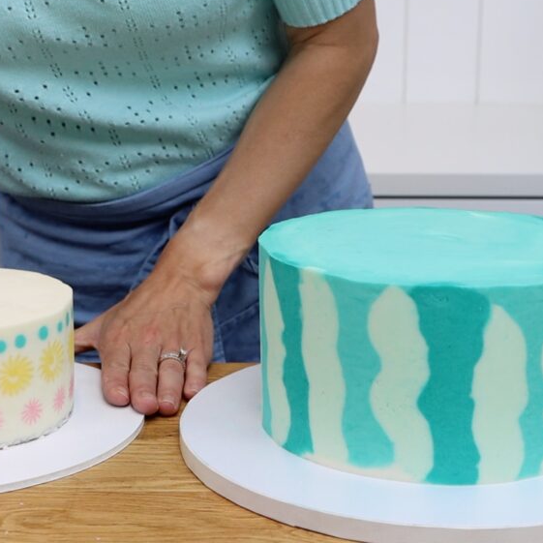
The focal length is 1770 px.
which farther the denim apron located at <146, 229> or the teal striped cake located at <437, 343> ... denim apron
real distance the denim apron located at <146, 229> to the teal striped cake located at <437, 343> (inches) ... 18.3
